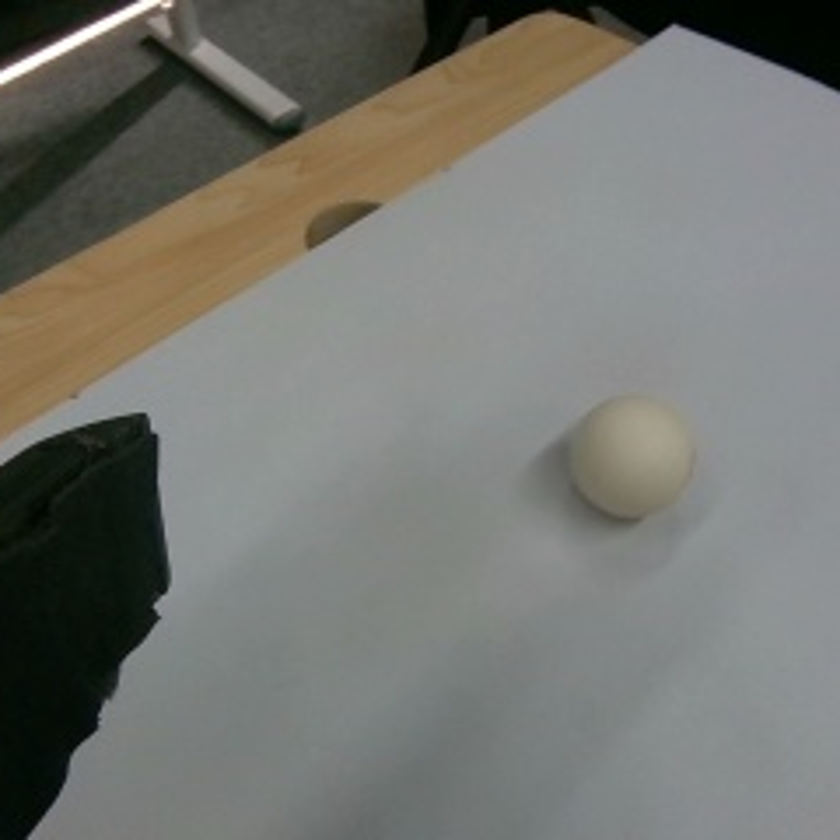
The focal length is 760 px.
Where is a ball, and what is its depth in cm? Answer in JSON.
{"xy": [631, 460], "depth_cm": 23.6}
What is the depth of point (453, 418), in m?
0.284
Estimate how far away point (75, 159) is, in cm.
140.5
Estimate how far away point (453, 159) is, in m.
0.413
